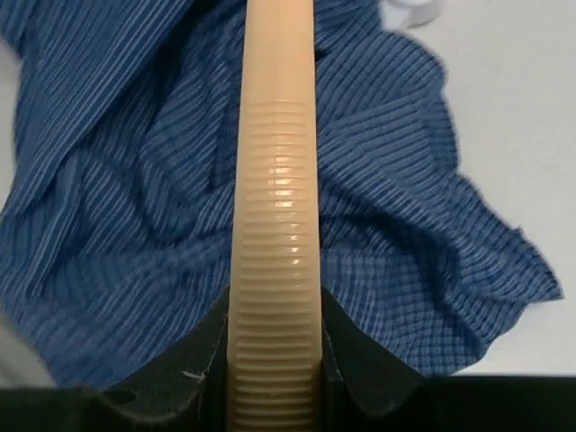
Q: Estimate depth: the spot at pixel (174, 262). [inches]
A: It's 13.9 in away.
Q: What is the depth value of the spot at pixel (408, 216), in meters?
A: Its depth is about 0.329 m.
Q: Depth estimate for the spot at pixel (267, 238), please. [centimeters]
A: 10.3 cm or so.
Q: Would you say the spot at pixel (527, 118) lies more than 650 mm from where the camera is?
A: no
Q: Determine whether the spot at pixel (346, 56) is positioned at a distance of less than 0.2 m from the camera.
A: no
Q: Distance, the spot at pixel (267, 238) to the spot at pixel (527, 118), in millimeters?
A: Looks like 421 mm.
